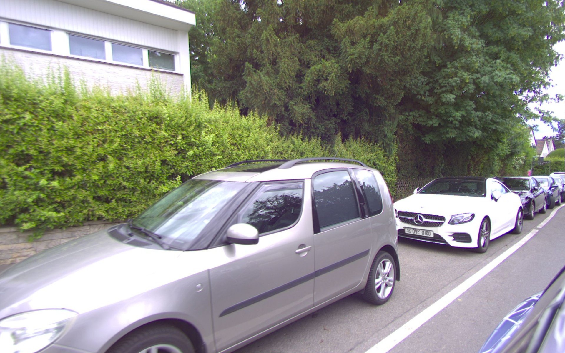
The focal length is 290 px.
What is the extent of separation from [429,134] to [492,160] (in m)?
11.1

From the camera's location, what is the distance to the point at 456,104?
33.8 feet

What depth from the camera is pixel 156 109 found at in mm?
5097

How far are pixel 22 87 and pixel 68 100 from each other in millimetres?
526

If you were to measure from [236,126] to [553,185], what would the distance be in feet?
50.2

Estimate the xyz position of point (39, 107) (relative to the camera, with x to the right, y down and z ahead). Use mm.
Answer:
(-3399, -894, 4156)

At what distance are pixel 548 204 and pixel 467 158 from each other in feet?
17.3

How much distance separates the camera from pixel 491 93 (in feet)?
36.0

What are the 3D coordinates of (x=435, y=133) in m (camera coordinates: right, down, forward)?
(5.88, -1.44, 10.92)

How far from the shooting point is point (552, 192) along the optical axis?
12.9 metres

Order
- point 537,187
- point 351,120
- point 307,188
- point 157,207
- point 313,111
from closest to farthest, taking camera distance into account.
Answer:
point 307,188 < point 157,207 < point 313,111 < point 351,120 < point 537,187

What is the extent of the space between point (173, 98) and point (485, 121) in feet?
37.9

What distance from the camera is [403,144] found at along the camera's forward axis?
10.9 meters

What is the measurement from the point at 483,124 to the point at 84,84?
12831 millimetres

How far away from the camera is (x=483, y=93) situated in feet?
36.3

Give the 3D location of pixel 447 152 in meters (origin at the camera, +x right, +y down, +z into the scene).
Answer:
(8.41, -0.98, 14.56)

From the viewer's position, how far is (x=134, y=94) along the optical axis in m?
5.32

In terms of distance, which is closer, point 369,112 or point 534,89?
point 369,112

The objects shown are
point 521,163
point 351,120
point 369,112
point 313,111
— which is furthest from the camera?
point 521,163

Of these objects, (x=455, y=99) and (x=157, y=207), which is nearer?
(x=157, y=207)

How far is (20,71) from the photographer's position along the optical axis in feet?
14.2

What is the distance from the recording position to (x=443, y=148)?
14.3 m

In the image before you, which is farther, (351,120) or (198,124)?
(351,120)
